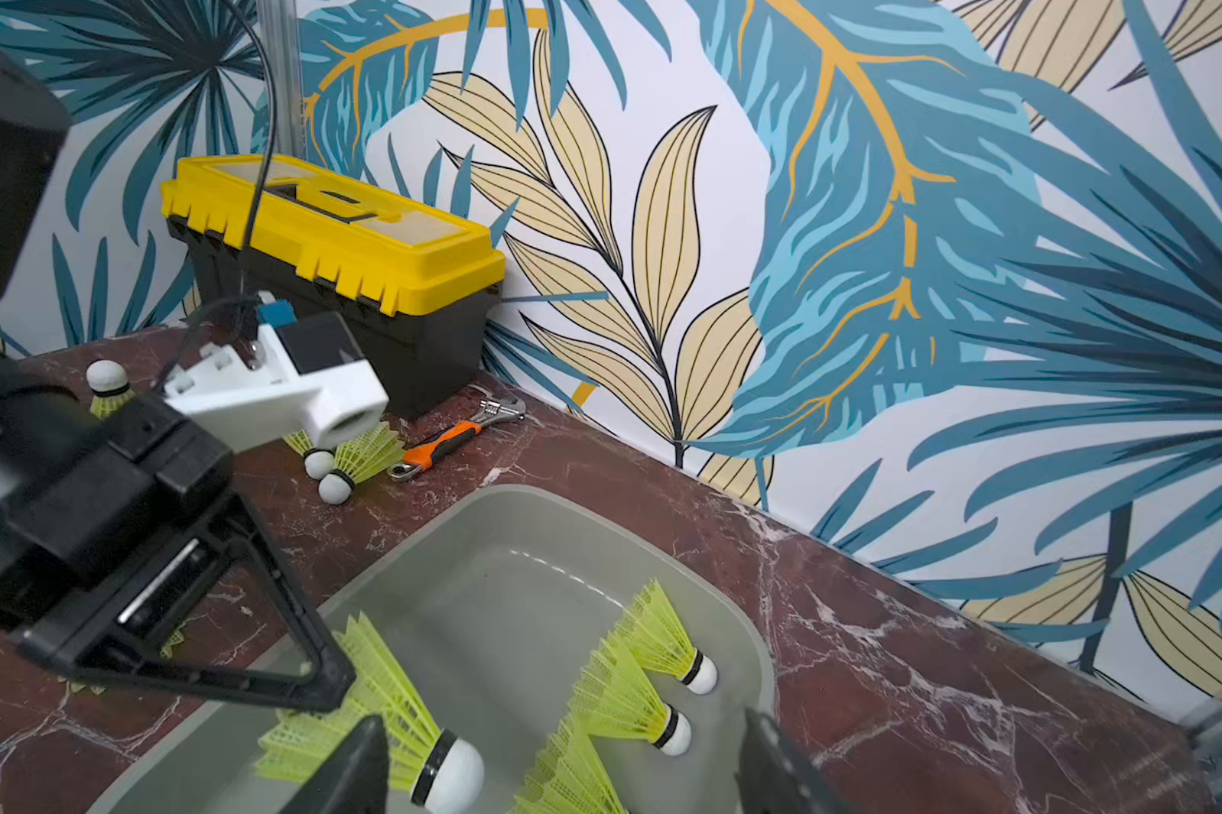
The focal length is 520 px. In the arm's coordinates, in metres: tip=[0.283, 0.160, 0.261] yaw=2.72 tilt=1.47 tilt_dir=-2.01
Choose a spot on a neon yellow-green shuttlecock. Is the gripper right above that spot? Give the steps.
Neon yellow-green shuttlecock: pixel (617, 708)
Going straight down, the gripper lands: below the picture
Error right in the picture ≈ 0.073 m
Error up in the picture ≈ 0.136 m
Picture right, in the arm's axes = (cos(yaw), sin(yaw)) = (cos(2.72), sin(2.72)) = (-0.912, 0.409)
Picture up, in the arm's axes = (-sin(yaw), cos(yaw)) = (-0.409, -0.912)
Move = error right × picture right + error up × picture up = 0.073 × (-0.912, 0.409) + 0.136 × (-0.409, -0.912) = (-0.122, -0.094) m
New position = tip + move = (0.283, 0.160) + (-0.122, -0.094) = (0.161, 0.066) m
Distance to move = √((-0.122)² + (-0.094)²) = 0.154 m
Lined up (within 0.02 m)? 0.154 ≥ 0.02, so no
